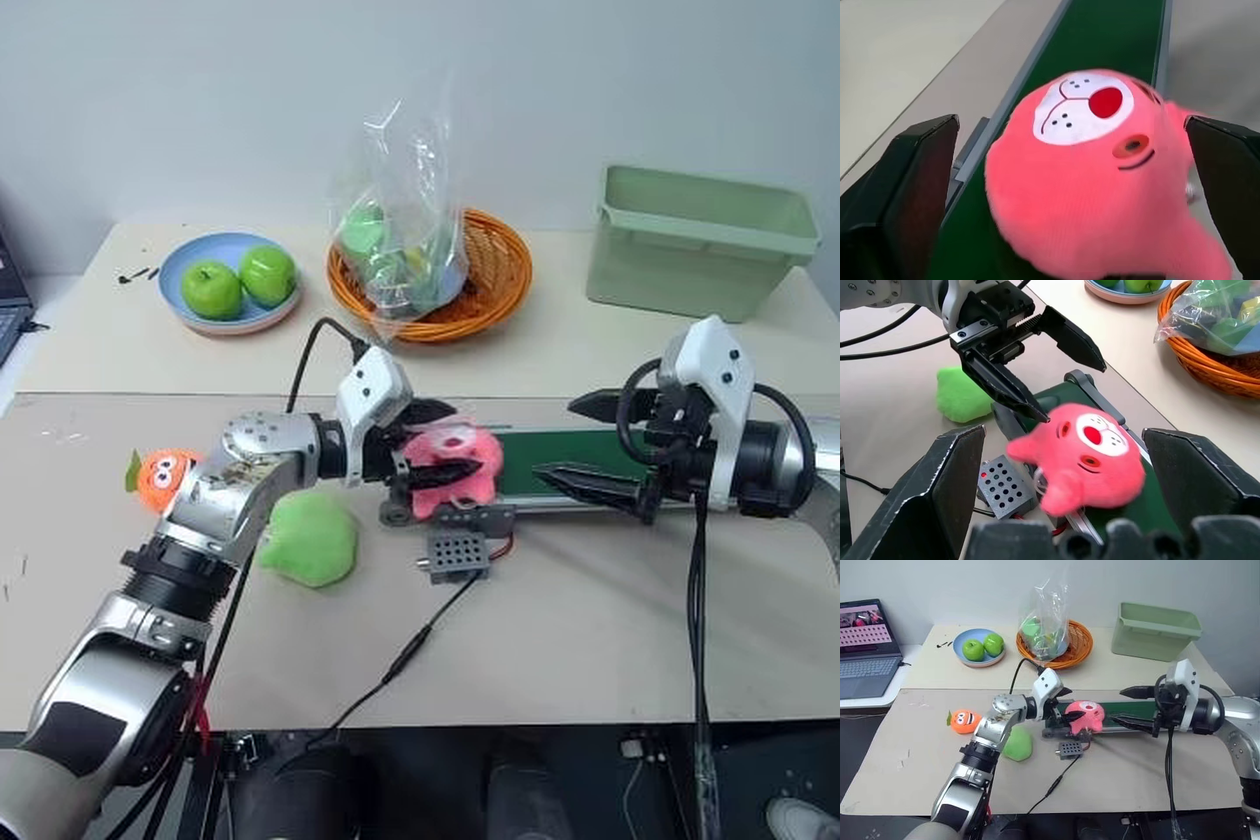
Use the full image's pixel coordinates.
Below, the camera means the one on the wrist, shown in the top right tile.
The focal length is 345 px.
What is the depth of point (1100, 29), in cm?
26.6
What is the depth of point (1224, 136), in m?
0.083
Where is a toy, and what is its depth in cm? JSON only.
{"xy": [1100, 174], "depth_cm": 13.0}
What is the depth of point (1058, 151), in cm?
14.4
